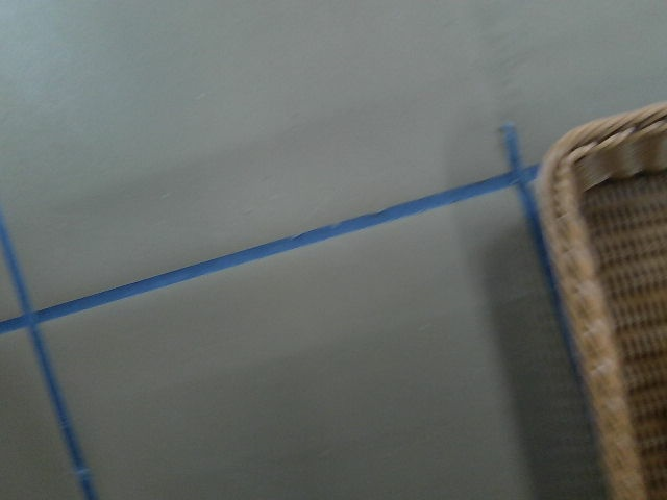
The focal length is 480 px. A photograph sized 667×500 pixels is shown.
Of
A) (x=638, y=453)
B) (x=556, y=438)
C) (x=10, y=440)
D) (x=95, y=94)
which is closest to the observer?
(x=638, y=453)

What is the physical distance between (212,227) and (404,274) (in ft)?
0.501

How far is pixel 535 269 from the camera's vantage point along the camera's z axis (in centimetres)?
34.8

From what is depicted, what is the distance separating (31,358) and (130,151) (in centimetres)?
19.3

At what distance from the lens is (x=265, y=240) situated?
0.373 metres

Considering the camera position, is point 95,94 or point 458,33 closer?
point 458,33

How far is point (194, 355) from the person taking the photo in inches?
15.23

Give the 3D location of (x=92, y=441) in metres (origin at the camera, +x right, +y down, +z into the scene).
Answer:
(-0.202, 0.157, 0.403)

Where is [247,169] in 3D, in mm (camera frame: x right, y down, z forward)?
(-66, -64, 370)

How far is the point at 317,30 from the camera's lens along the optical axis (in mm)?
356

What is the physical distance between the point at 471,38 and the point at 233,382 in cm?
31.4

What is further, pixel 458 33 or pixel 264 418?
pixel 264 418

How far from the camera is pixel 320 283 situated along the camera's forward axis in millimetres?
371

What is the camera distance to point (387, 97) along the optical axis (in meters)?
0.354

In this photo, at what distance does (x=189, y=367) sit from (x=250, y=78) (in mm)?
230

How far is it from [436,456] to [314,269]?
17.1 centimetres

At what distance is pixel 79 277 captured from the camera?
392mm

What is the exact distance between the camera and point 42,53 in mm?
380

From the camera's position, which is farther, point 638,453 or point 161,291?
point 161,291

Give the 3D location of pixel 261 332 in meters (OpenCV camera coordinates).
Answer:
(-0.057, 0.063, 0.379)

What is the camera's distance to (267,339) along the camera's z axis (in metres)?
0.379

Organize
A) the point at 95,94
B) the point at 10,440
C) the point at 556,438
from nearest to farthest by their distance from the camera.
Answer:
the point at 556,438 → the point at 95,94 → the point at 10,440

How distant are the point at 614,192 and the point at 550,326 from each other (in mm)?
103
